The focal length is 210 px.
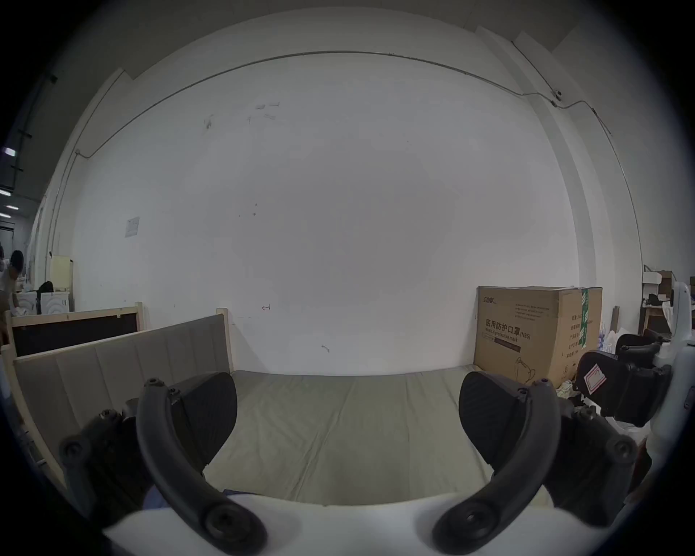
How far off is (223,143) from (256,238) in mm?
834

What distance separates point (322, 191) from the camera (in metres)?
1.094

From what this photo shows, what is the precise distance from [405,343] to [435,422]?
52.0 cm

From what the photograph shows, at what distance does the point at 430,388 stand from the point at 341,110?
5.790 feet

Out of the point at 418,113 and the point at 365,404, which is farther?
the point at 418,113

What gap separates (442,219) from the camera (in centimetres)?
109.8

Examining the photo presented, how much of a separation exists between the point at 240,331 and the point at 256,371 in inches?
10.23

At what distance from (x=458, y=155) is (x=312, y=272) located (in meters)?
1.233

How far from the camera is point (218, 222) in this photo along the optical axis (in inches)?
42.75

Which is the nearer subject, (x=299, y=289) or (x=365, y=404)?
(x=365, y=404)

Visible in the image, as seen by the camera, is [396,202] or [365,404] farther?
[396,202]

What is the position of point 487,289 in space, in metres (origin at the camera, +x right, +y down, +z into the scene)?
(0.807, 0.060, 1.016)

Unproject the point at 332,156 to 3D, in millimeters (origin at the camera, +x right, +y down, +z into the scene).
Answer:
(-90, -735, 1098)

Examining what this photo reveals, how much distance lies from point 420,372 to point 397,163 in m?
1.246

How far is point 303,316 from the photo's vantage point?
1.084m

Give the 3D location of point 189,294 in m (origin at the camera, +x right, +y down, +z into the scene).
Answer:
(-1.026, 0.097, 1.075)

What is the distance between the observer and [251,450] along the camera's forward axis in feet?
1.467

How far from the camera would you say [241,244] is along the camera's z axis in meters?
1.086

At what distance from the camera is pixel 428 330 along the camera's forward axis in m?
1.092

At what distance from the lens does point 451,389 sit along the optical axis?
81.8 centimetres

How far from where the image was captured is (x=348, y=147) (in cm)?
109.9
